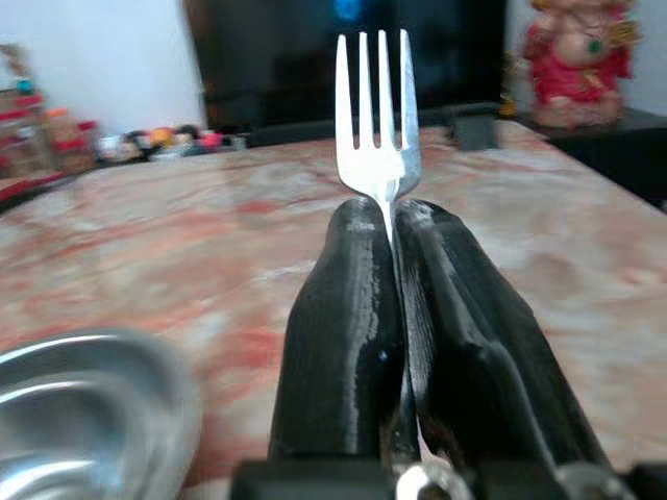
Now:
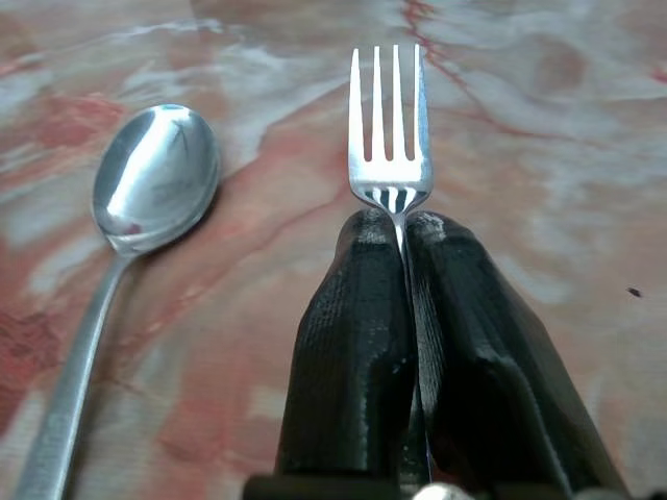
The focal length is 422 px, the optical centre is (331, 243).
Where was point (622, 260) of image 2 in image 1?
[626, 396]
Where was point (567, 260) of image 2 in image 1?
[592, 399]
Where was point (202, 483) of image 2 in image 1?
out of view
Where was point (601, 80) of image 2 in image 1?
[586, 275]
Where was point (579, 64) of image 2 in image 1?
[570, 264]
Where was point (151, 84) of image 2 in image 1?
hidden
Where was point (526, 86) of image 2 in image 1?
[539, 285]
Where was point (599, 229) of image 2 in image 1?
[607, 378]
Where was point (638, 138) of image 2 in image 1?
[618, 314]
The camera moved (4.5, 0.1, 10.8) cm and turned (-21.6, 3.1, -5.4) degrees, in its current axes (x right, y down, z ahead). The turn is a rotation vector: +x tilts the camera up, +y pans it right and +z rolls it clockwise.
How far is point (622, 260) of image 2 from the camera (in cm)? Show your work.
Same point in image 1: (626, 396)
Lens distortion: small
With the camera's turn undone = (626, 396) rotated by (21.6, -3.1, 5.4) degrees = (568, 252)
Disparity in x = 568 - 622 = -54 px
Pixels from centre = 568 - 331 = 237 px
Depth = (focal length × move right - pixels from centre × move ahead) / disparity = (422 × 4.5 - 237 × 10.8) / (-54) = (1899 - 2559.6) / (-54) = -660.6 / (-54) = 12.2 cm
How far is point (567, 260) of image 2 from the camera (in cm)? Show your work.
Same point in image 1: (592, 399)
Lens distortion: small
With the camera's turn undone = (592, 399) rotated by (21.6, -3.1, 5.4) degrees = (538, 252)
Disparity in x = 538 - 567 = -29 px
Pixels from centre = 538 - 331 = 207 px
Depth = (focal length × move right - pixels from centre × move ahead) / disparity = (422 × 4.5 - 207 × 10.8) / (-29) = (1899 - 2235.6) / (-29) = -336.6 / (-29) = 11.6 cm
